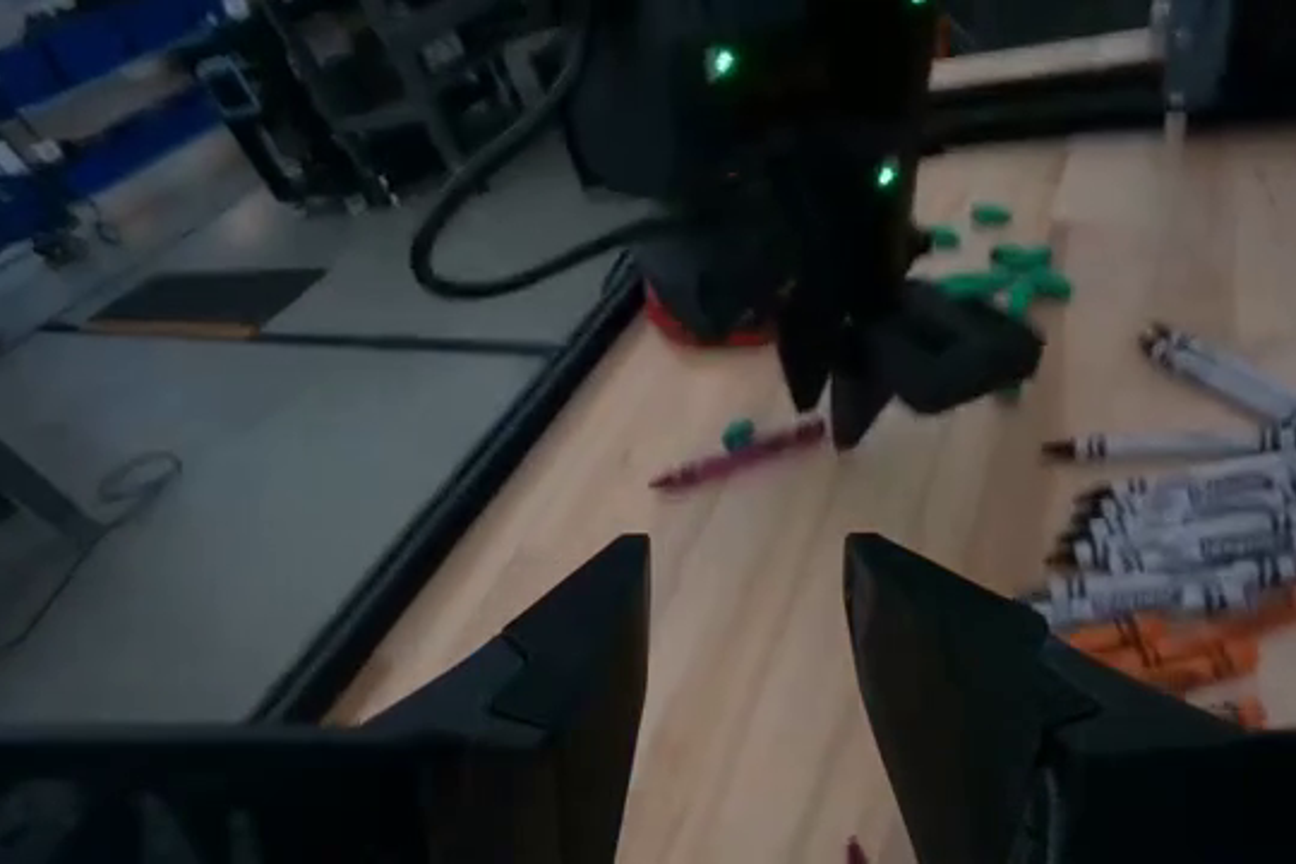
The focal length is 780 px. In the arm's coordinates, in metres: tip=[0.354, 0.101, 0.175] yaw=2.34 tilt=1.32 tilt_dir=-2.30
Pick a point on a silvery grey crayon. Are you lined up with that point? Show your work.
Silvery grey crayon: at (1184, 363)
Spot straight below the gripper: below the image
Gap right in the image ≈ 0.175 m
Gap up in the image ≈ 0.220 m
Image right, in the arm's axes = (cos(yaw), sin(yaw)) = (cos(2.34), sin(2.34)) = (-0.696, 0.718)
Image up, in the arm's axes = (-sin(yaw), cos(yaw)) = (-0.718, -0.696)
Move = gap right * image right + gap up * image up = 0.175 * (-0.696, 0.718) + 0.220 * (-0.718, -0.696) = (-0.280, -0.027) m
Target = tip + move = (0.354, 0.101) + (-0.280, -0.027) = (0.074, 0.074) m
Distance to move = sqrt((-0.280)^2 + (-0.027)^2) = 0.281 m
Lined up (within 0.02 m)? 0.281 >= 0.02, so no
